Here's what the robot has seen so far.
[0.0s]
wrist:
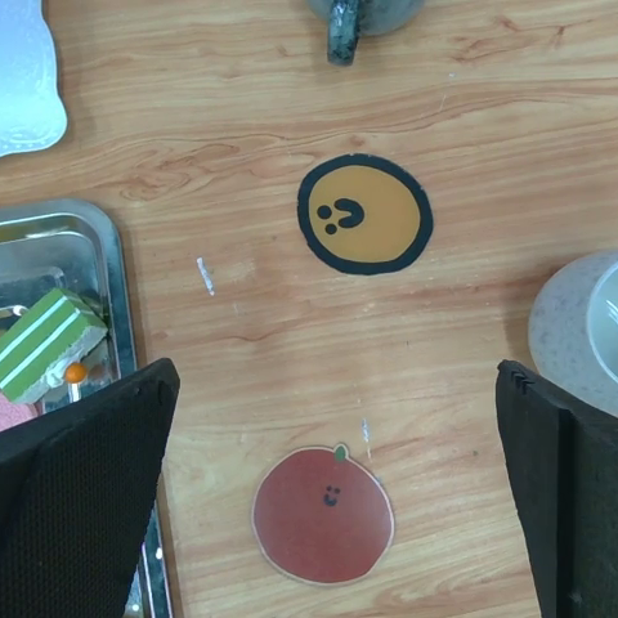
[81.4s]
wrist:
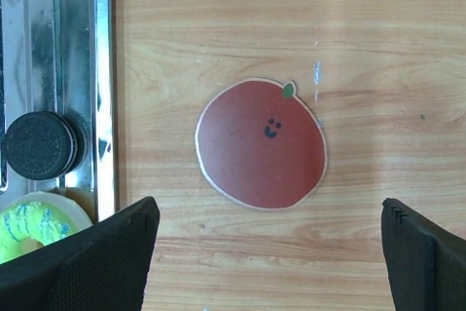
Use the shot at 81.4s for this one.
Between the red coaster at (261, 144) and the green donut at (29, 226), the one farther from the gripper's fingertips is the green donut.
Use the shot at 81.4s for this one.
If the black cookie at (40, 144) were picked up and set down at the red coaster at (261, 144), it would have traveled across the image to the right.
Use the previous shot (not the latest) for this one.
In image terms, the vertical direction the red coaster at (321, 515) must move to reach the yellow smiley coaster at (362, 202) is up.
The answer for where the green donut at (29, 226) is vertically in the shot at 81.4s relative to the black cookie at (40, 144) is down.
